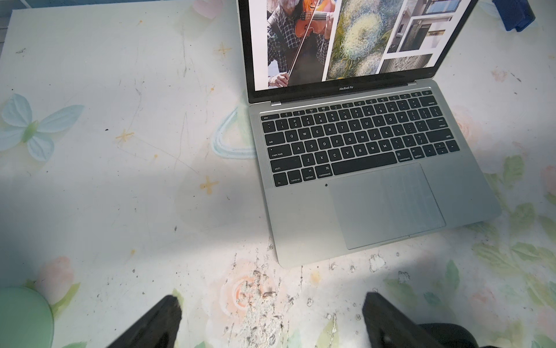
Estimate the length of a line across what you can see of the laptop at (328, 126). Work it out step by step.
True size ≈ 31.2 cm
Edge pixels: (253, 135), (451, 112)
Size in pixels = sqrt((451 - 253)^2 + (135 - 112)^2) = 199 px
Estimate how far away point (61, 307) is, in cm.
20.9
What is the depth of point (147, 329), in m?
0.070
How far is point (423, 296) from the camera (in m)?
0.235
